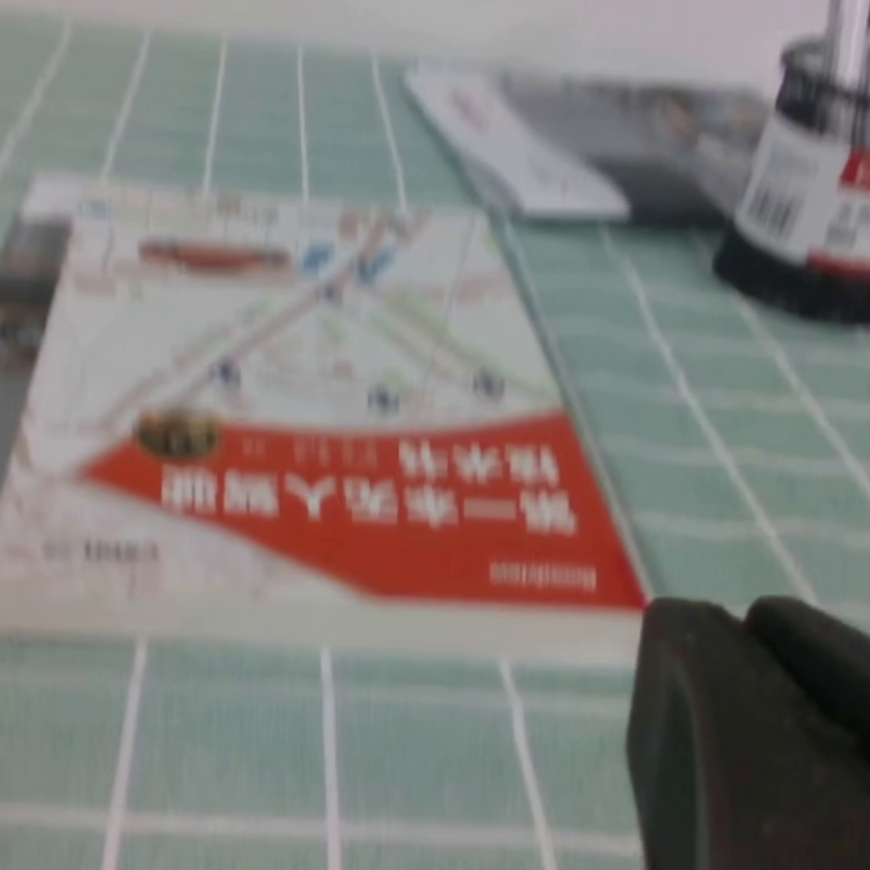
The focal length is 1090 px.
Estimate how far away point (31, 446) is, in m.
0.33
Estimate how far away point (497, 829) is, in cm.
25.8
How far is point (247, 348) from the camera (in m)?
0.39
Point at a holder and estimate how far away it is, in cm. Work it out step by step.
Position in the image: (829, 202)
Edge pixels: (806, 38), (806, 316)
Span in the image = 316 - 38 = 278 px
Actual span ≈ 12.2 cm
Distance from the camera = focal length * actual span / span in the image = 1090 * 12.2 / 278 = 47.8 cm
